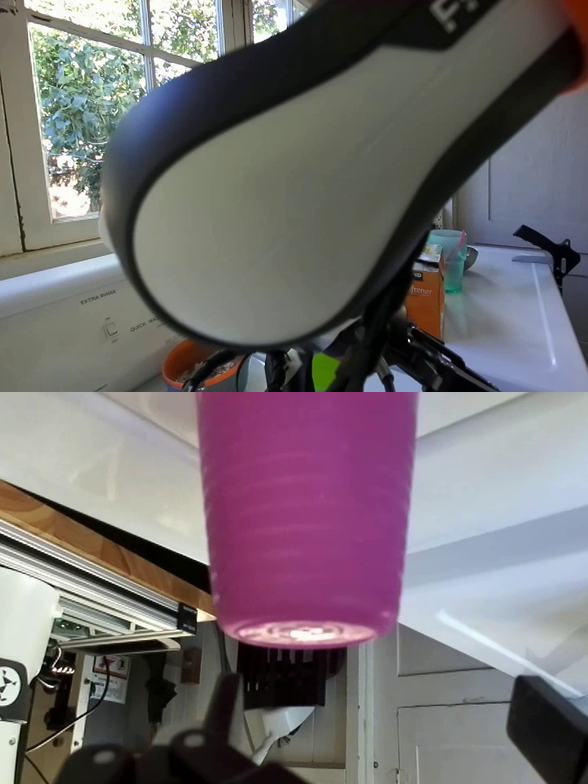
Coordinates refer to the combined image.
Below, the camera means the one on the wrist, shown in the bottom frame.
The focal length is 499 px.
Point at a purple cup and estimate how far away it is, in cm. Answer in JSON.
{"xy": [306, 518], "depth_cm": 12.8}
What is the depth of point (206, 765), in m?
0.10
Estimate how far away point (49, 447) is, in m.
0.21
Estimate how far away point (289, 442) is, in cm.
12.8
